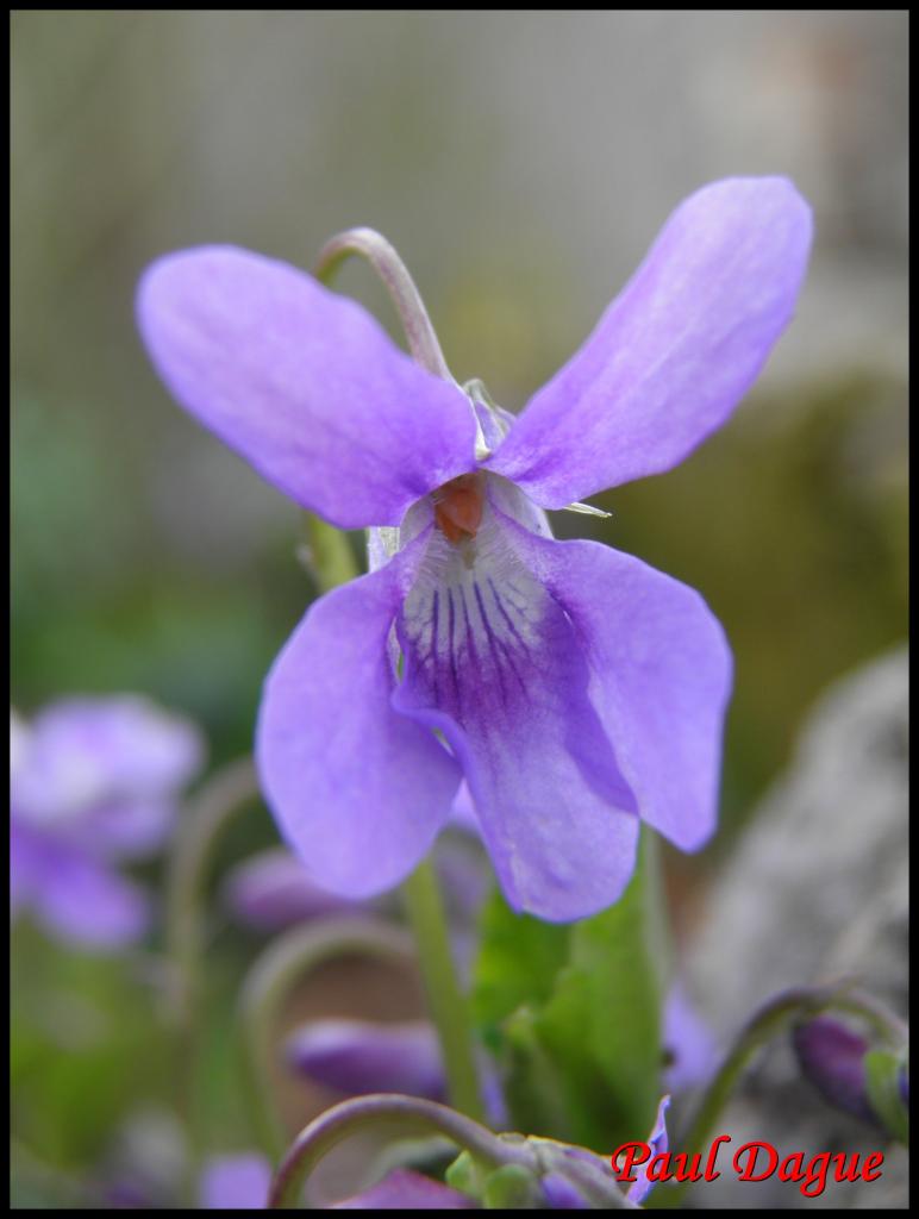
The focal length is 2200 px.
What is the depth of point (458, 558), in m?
0.058
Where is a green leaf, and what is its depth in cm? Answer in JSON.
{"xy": [577, 1016], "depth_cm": 6.3}
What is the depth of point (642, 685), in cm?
5.4
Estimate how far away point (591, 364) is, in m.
0.053
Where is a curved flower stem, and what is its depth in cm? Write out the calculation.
Position in the image: (192, 914)
Edge pixels: (192, 1149), (217, 771)
Size in pixels = √((217 - 192)² + (1149 - 771)²) = 379 px
True size ≈ 1.4 cm
Distance from the camera = focal length · true size / size in pixels = 2200 · 1.4 / 379 = 8.1 cm
